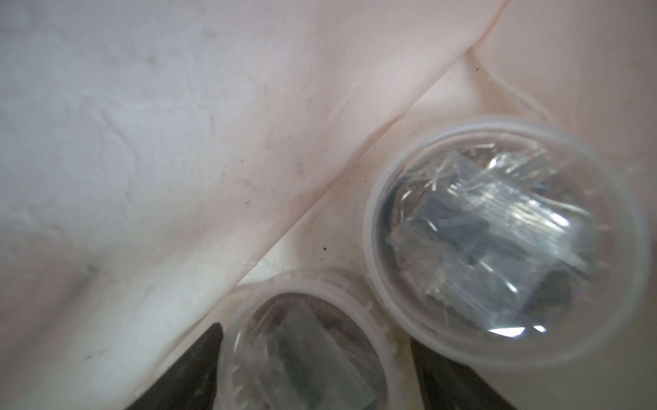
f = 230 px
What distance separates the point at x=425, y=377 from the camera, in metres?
0.085
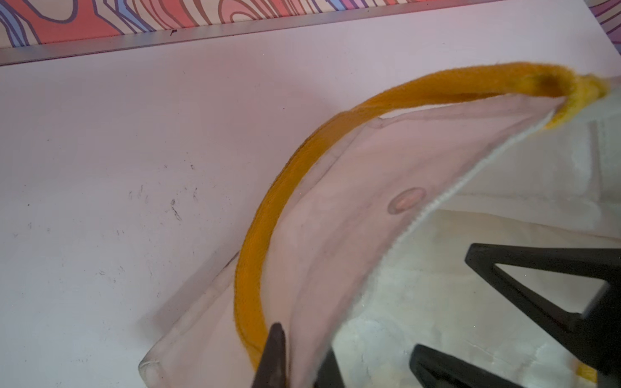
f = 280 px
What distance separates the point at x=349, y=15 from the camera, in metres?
0.450
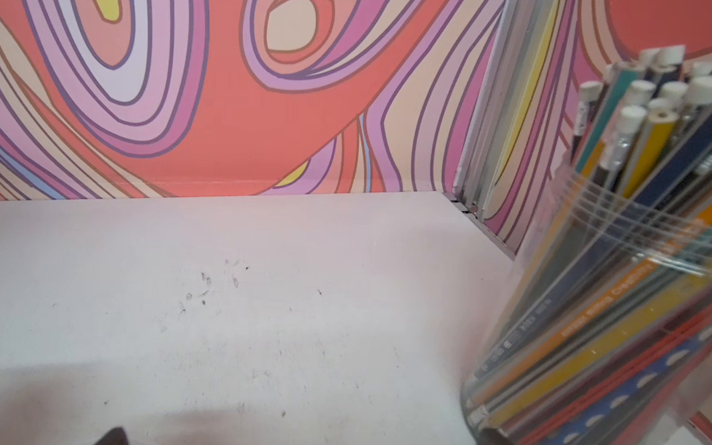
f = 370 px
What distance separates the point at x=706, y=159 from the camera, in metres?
0.132
